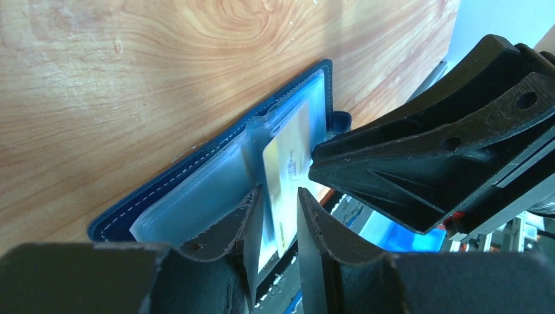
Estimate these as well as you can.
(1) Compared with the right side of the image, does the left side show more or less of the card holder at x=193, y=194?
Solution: more
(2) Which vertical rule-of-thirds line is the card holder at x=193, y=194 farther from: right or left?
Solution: right
